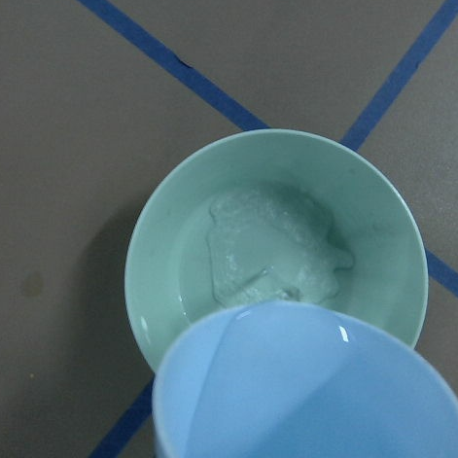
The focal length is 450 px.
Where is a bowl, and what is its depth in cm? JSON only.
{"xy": [271, 214], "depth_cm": 21.8}
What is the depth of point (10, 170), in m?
0.221
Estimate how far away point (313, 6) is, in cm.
24.0
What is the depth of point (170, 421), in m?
0.138
